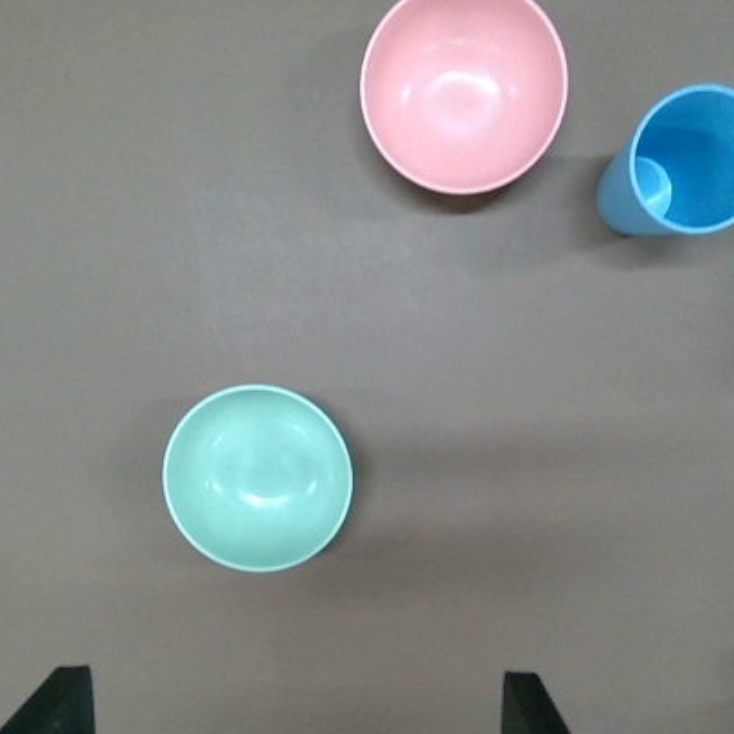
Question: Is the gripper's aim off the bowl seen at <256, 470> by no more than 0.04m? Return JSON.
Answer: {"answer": false}

